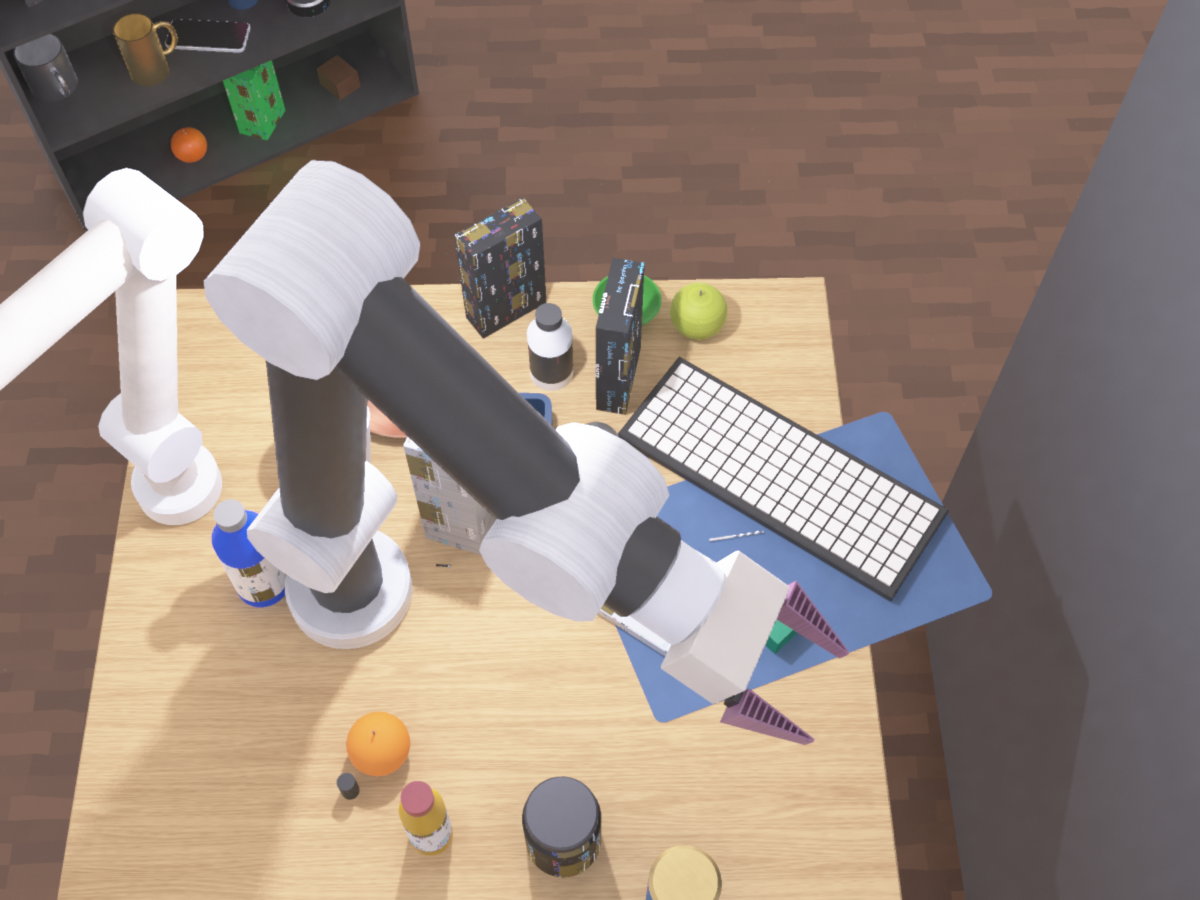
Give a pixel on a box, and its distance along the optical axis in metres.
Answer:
[502,267], 1.617 metres

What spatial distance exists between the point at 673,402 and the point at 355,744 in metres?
0.531

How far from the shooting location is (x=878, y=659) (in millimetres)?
2409

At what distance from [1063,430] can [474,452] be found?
0.972 m

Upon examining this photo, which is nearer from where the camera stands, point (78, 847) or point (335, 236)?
point (335, 236)

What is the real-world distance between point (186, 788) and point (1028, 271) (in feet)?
6.539

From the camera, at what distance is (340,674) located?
4.911ft

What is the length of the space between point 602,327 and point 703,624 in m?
0.533

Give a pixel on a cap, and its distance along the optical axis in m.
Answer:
(348, 786), 1.406 m

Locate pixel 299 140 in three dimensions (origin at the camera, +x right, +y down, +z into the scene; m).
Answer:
(-0.626, -0.645, 2.966)

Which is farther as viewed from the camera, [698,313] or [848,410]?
[848,410]

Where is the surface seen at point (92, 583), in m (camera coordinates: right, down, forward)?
(-0.884, 0.233, 2.479)

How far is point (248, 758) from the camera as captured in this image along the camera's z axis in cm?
145.2

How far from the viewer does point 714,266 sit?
2.818 meters

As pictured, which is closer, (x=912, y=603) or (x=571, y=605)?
(x=571, y=605)

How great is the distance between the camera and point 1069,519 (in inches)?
67.04

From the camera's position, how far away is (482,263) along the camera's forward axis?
158.7 cm

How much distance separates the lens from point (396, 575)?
151.5cm

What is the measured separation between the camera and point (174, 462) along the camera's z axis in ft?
4.897
